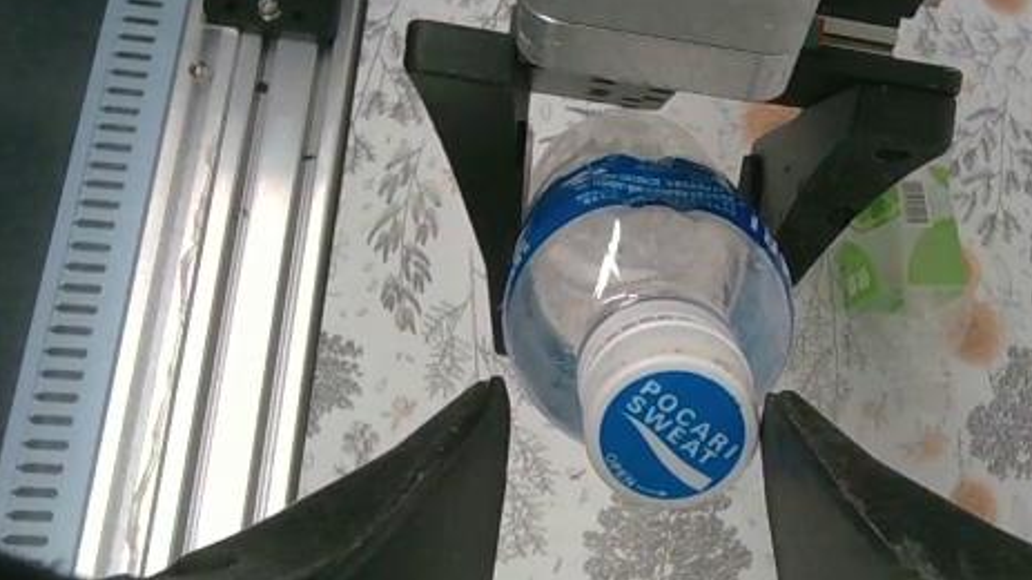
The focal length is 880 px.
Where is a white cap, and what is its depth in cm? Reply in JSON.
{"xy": [667, 382], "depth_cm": 14.1}
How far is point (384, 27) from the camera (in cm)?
51.2
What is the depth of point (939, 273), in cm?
47.9
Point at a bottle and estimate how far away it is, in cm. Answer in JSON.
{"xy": [647, 315], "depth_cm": 15.2}
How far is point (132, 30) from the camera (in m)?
0.477
